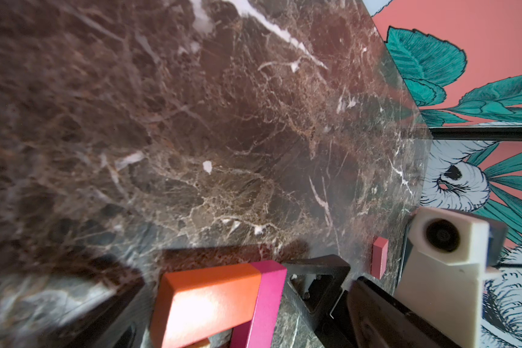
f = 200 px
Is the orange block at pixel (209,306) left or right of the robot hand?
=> left
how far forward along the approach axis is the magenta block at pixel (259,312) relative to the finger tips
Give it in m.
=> 0.021 m
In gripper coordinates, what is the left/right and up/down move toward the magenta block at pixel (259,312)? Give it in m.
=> right: 0.009 m, then down: 0.049 m
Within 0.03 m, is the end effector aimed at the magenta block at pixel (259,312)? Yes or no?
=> no
